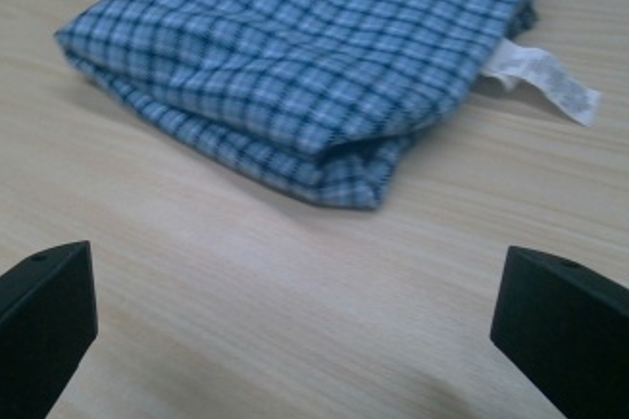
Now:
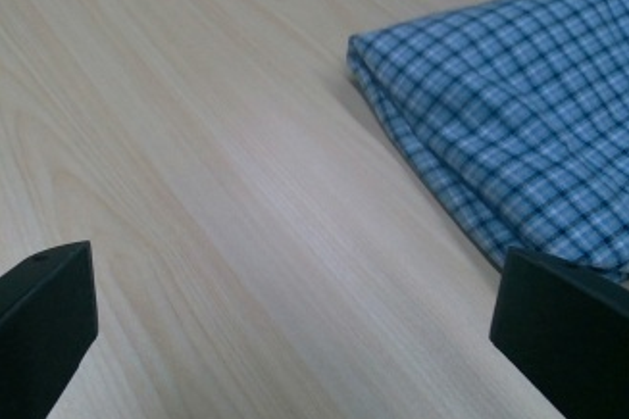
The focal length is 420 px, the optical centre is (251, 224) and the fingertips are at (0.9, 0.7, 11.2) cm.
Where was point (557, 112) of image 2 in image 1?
[277, 19]
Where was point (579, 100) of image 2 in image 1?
[294, 0]
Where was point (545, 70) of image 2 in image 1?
out of view
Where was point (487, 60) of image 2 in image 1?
out of view
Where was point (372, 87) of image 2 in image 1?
[99, 75]
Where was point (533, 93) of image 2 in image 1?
[247, 10]
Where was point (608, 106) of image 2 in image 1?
out of view
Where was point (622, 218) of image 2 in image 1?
[360, 81]
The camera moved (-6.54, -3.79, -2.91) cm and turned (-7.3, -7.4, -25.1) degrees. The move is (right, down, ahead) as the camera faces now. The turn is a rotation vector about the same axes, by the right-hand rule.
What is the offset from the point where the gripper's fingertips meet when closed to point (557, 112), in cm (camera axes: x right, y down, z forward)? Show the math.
In image 1: (277, 19)
Lens distortion: small
Corrected for the turn = (277, 19) rotated by (7.3, 7.4, 25.1) degrees = (441, -11)
Shift in y = -11 - 112 = -123 px
Pixels from centre = -11 - 224 = -235 px
Depth = (focal length * move down - pixels from centre * move ahead) / shift = (420 * (-3.79) - (-235) * (-2.91)) / (-123) = (-1591.8 - 683.85) / (-123) = -2275.65 / (-123) = 18.5 cm
Right of the camera = (x - centre x) * depth / focal length = (557 - 251) * 18.5 / 420 = 13.5 cm
Down from the camera = (y - centre y) * depth / focal length = (112 - 224) * 18.5 / 420 = -4.9 cm
From the fingertips = (right, down, depth) - fingertips = (13.5, -4.9, 18.5) - (0.9, 0.7, 11.2) = (12.6, -5.6, 7.3) cm
Between the fingers? no
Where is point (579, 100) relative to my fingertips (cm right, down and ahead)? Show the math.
In image 1: (294, 0)
Lens distortion: small
Corrected for the turn = (294, 0) rotated by (7.3, 7.4, 25.1) degrees = (469, -25)
Shift in y = -25 - 100 = -125 px
Pixels from centre = -25 - 224 = -249 px
Depth = (focal length * move down - pixels from centre * move ahead) / shift = (420 * (-3.79) - (-249) * (-2.91)) / (-125) = (-1591.8 - 724.59) / (-125) = -2316.39 / (-125) = 18.5 cm
Right of the camera: about 14.6 cm
Down from the camera: about -5.6 cm
From the fingertips = (right, down, depth) - fingertips = (14.6, -5.6, 18.5) - (0.9, 0.7, 11.2) = (13.7, -6.3, 7.3) cm
Between the fingers? no
